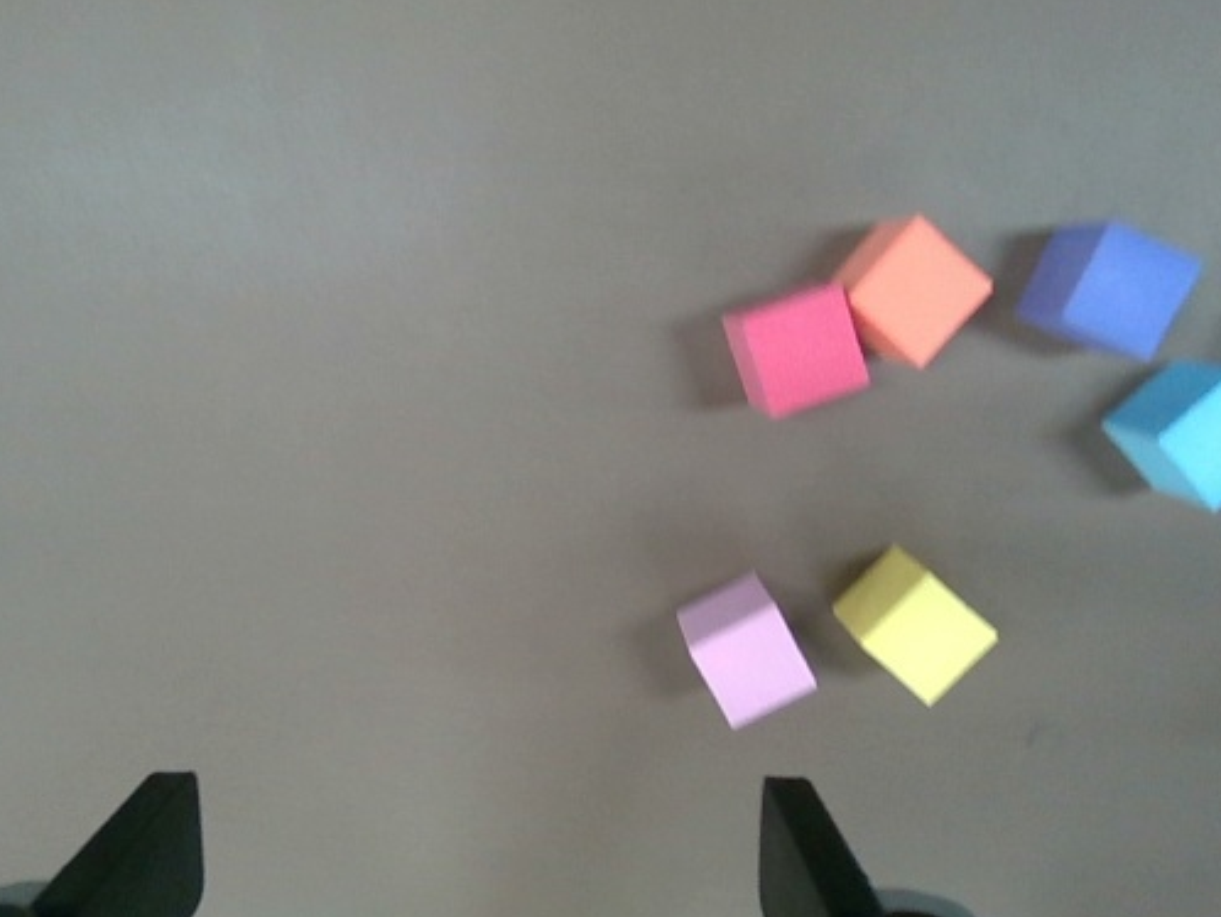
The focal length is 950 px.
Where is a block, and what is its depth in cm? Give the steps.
Pixel: (905, 619)
Edge pixels: (860, 577), (964, 671)
Apparent size = √((964 − 860)² + (671 − 577)²) = 140 px
Actual size ≈ 8.4 cm
Distance from the camera = focal length × actual size / apparent size = 950 × 8.4 / 140 = 57.0 cm
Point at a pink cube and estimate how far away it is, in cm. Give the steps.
Pixel: (795, 344)
Edge pixels: (780, 296), (815, 404)
Apparent size = √((815 − 780)² + (404 − 296)²) = 114 px
Actual size ≈ 6.5 cm
Distance from the camera = focal length × actual size / apparent size = 950 × 6.5 / 114 = 54.2 cm
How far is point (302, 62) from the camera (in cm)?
57.3
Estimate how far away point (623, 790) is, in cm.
67.2
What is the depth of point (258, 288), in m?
0.601
